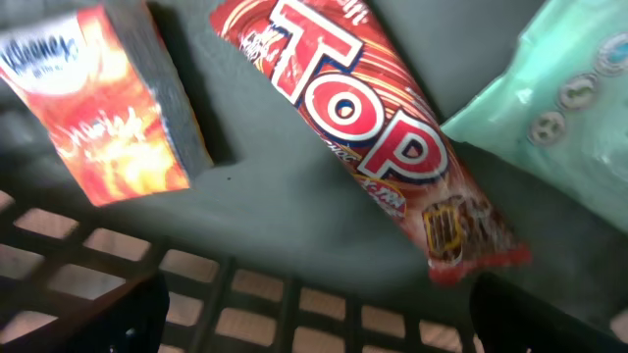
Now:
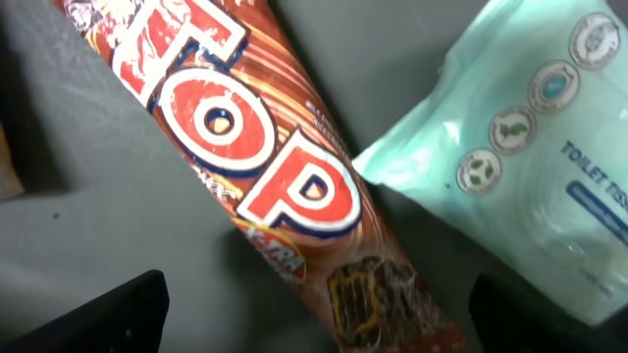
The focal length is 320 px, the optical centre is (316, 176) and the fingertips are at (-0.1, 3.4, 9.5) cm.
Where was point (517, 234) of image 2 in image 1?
[580, 174]
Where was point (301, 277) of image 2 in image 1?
[403, 212]
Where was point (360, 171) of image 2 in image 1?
[447, 133]
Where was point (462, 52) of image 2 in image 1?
[534, 33]
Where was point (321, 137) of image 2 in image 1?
[417, 112]
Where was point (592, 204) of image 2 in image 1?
out of view
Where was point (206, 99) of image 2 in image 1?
[336, 94]
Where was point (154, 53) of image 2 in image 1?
[300, 67]
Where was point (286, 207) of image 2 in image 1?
[392, 164]
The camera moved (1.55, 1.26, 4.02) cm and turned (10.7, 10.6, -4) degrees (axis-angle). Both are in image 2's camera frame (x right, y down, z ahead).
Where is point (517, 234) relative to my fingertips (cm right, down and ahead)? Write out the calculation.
Same point in image 1: (580, 174)
Lens distortion: small, but the shift is too small to rely on once the turn is undone
Depth by eye ≈ 10.7 cm
Right of the camera = (x - centre x) * depth / focal length = (517 - 316) * 10.7 / 320 = 6.7 cm
Down from the camera = (y - centre y) * depth / focal length = (234 - 176) * 10.7 / 320 = 1.9 cm
From the fingertips = (right, down, depth) - fingertips = (6.7, 1.9, 10.7) - (-0.1, 3.4, 9.5) = (6.8, -1.5, 1.2) cm
Is that point where the fingertips would close? no
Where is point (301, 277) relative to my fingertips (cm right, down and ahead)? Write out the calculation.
Same point in image 1: (403, 212)
Lens distortion: small
Without the rotation = (403, 212) rotated by (-10.7, -10.6, 4) degrees = (339, 277)
Disparity in x = 339 - 301 = 38 px
Pixels from centre = 339 - 316 = 23 px
Depth = (focal length * move right - pixels from centre * move ahead) / disparity = (320 * 1.55 - 23 * 4.02) / 38 = (496 - 92.46) / 38 = 403.54 / 38 = 10.6 cm
Right of the camera = (x - centre x) * depth / focal length = (301 - 316) * 10.6 / 320 = -0.5 cm
Down from the camera = (y - centre y) * depth / focal length = (277 - 176) * 10.6 / 320 = 3.3 cm
From the fingertips = (right, down, depth) - fingertips = (-0.5, 3.3, 10.6) - (-0.1, 3.4, 9.5) = (-0.4, -0.1, 1.1) cm
Is that point where the fingertips would close? maybe
